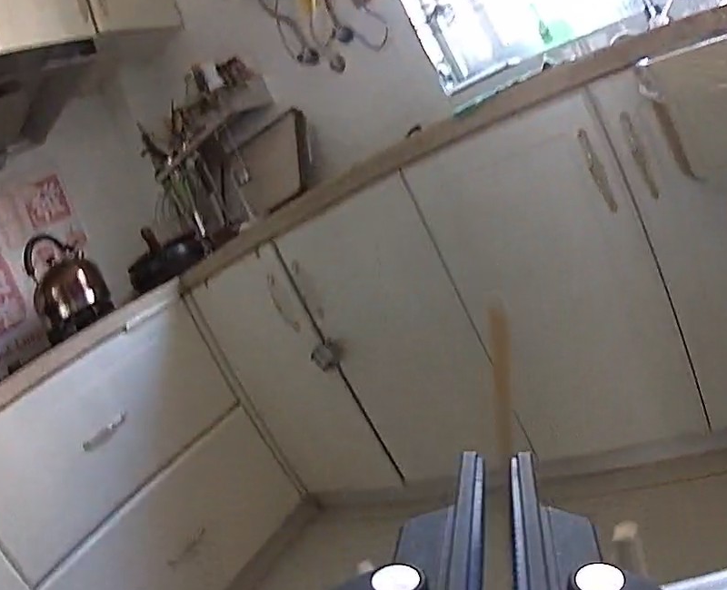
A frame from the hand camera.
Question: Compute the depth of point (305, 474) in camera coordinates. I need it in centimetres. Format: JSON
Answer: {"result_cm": 149.2}

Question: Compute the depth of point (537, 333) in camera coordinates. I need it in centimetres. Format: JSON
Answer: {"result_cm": 97.4}

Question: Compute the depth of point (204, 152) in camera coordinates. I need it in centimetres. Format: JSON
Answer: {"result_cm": 181.0}

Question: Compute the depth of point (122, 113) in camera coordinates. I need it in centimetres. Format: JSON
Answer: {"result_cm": 194.4}

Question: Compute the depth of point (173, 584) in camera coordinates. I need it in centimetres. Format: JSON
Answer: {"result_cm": 114.1}

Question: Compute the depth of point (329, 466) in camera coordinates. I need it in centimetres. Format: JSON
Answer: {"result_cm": 142.5}

